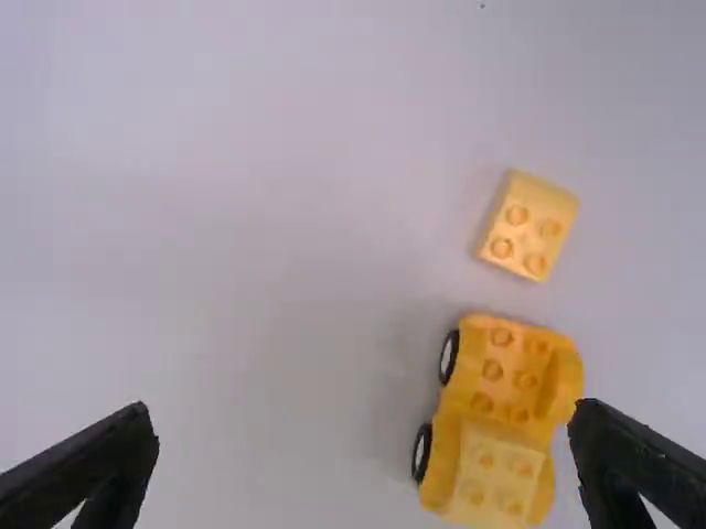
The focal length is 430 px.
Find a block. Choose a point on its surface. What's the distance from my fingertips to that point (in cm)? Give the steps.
Where the fingertips would meet: pixel (364, 424), depth ≈ 9.5 cm
Block: pixel (531, 220), depth ≈ 19.2 cm
Forward = object depth - fingertip depth = 19.2 - 9.5 = 9.7 cm
Right of the fingertips ≈ 7.5 cm
Down from the fingertips ≈ -5.6 cm
Total distance = √(forward² + right² + down²) = √(9.7² + 7.5² + (-5.6)²) = 13.5 cm
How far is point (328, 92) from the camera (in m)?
0.21
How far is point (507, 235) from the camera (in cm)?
19.3
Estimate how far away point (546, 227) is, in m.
0.19
